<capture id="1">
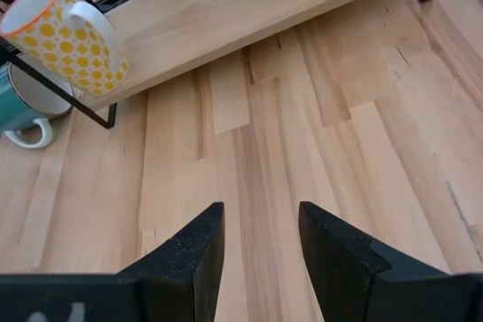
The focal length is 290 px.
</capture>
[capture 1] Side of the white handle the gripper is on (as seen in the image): right
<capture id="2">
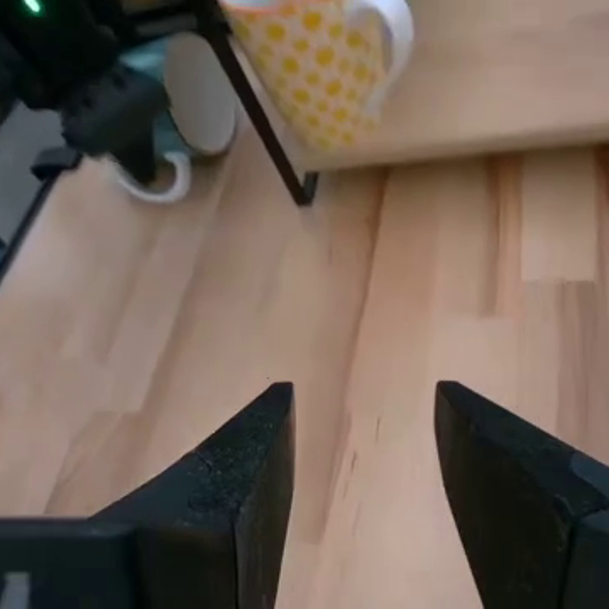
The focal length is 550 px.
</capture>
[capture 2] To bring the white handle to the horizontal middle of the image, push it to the left.
